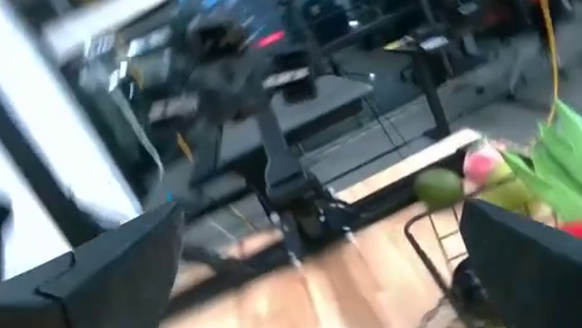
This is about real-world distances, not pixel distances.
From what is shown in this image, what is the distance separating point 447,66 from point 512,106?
2.867 feet

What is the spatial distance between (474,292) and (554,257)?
0.978 feet

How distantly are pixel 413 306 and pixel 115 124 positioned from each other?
3.605 meters

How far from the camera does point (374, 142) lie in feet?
11.221

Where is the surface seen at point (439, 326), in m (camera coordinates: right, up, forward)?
(0.170, -0.186, 0.453)

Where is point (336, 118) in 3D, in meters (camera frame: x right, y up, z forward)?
(0.125, 0.124, 1.063)

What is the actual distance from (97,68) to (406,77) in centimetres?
288.1

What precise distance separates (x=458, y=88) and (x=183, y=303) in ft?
11.426

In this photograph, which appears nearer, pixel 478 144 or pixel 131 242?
pixel 131 242

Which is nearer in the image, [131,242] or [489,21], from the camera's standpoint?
[131,242]

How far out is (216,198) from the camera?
3.472 ft

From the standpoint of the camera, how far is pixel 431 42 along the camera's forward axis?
7.780 ft

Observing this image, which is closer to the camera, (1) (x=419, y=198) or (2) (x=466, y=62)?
(1) (x=419, y=198)

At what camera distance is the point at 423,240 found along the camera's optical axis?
1.984 ft

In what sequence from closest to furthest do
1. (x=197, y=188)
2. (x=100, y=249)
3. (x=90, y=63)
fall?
(x=100, y=249) < (x=197, y=188) < (x=90, y=63)

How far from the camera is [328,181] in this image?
3158 mm

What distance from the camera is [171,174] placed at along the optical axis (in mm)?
1438

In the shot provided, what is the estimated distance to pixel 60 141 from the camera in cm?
326.0

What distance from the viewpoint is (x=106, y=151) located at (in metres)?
3.572

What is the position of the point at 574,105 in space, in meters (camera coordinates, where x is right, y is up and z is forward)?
(1.911, 0.395, 2.592)

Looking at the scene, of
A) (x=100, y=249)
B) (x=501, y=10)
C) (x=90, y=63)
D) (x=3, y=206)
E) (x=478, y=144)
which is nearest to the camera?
(x=100, y=249)

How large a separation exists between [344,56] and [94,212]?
3.358 m

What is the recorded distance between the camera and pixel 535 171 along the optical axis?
1.329 ft
